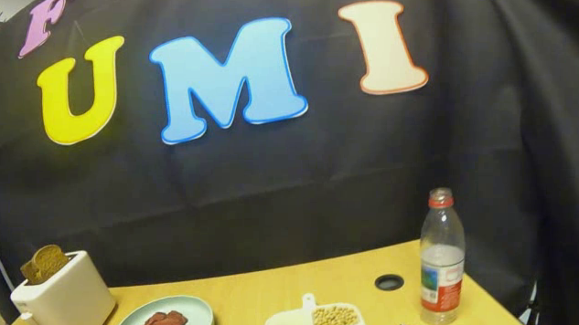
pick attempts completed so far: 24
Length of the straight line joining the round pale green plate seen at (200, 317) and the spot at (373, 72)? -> 26.8 inches.
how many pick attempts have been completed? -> 24 pick attempts
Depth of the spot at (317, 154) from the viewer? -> 26.0 inches.
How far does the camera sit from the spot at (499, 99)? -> 22.0 inches.
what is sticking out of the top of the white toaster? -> brown slices that look like bread are sticking out of the toaster.
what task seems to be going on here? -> it's not clear, but it could be some kind of food handling or breakfast setup on a table.
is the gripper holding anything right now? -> no gripper is visible, so can't tell
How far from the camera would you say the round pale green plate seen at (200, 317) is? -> 17.0 inches.
